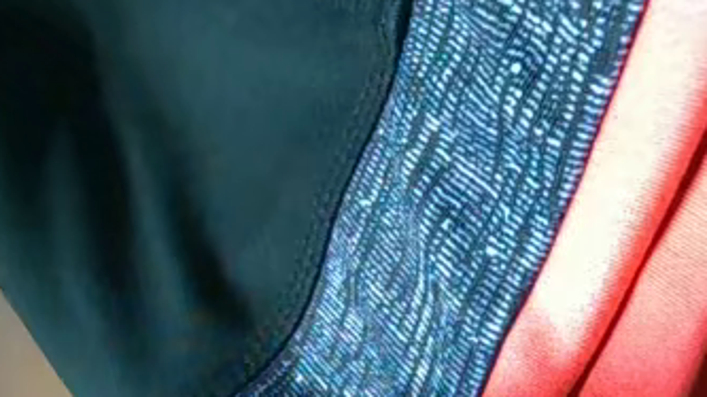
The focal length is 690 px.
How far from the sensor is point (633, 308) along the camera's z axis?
0.075m

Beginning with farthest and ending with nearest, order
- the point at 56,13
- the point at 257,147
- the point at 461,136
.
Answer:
the point at 56,13
the point at 257,147
the point at 461,136

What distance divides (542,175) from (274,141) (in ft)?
0.220

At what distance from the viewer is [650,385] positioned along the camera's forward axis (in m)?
0.074

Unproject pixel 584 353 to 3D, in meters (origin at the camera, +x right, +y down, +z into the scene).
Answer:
(0.026, 0.018, 0.077)

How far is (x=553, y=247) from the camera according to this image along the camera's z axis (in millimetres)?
80

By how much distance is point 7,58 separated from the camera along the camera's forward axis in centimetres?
20.0

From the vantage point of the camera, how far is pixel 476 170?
9.2 cm

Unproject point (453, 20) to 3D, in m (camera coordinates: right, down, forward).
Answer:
(0.015, -0.026, 0.100)

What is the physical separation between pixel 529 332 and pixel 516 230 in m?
0.013

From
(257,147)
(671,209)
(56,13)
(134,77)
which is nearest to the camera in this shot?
(671,209)

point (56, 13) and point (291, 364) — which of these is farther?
point (56, 13)

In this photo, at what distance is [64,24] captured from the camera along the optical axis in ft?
0.654

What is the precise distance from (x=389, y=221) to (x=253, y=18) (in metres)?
0.066

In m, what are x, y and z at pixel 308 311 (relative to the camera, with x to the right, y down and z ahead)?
(-0.007, 0.019, 0.117)

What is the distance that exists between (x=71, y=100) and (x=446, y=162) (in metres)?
0.129

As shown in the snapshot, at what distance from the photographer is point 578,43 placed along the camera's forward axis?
0.080 metres

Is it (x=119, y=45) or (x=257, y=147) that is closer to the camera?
(x=257, y=147)

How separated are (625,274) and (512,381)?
19 mm

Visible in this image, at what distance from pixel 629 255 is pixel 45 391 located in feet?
0.748

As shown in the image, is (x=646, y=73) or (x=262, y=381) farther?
(x=262, y=381)

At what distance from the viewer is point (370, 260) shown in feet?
0.351

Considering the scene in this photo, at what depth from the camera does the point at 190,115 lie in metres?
0.161
